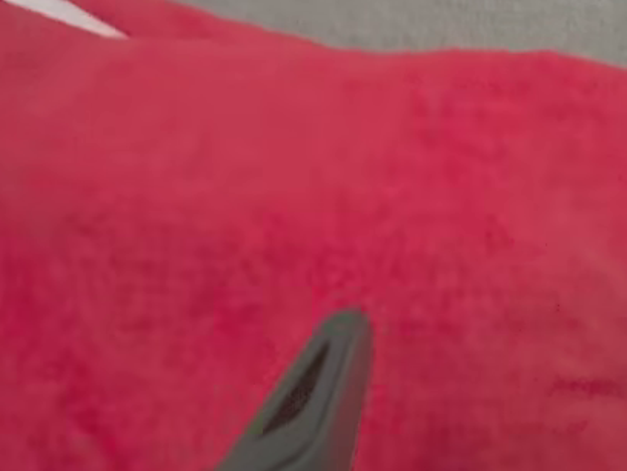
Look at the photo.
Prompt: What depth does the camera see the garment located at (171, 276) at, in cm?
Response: 15.8

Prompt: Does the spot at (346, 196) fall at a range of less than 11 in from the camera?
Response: yep

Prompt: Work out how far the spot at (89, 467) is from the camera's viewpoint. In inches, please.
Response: 6.0

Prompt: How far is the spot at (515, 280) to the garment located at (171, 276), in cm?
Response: 6.6

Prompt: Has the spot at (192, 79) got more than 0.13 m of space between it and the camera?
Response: yep

